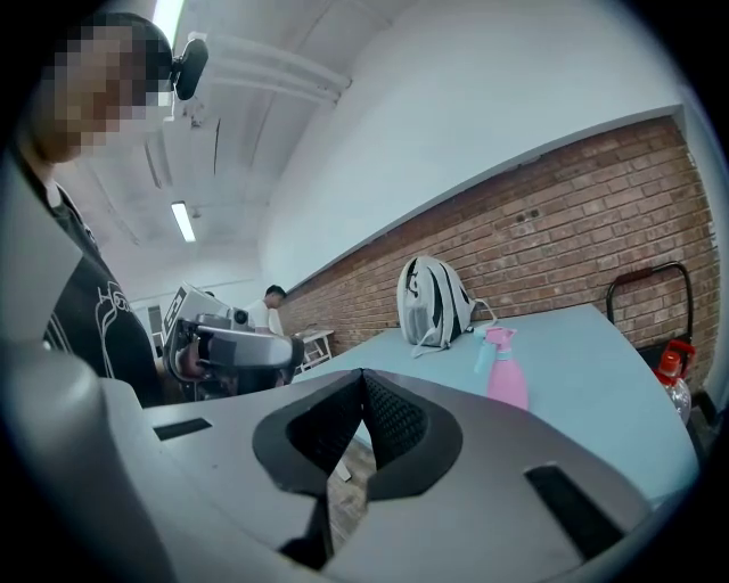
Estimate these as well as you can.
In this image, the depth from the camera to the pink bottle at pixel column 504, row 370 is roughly 23.4 cm.
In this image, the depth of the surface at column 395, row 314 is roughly 126.2 cm.
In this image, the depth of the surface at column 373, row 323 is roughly 145.9 cm.
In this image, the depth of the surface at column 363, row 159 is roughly 102.8 cm.
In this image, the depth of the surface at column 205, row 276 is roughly 295.9 cm.
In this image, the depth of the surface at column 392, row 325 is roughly 130.0 cm.
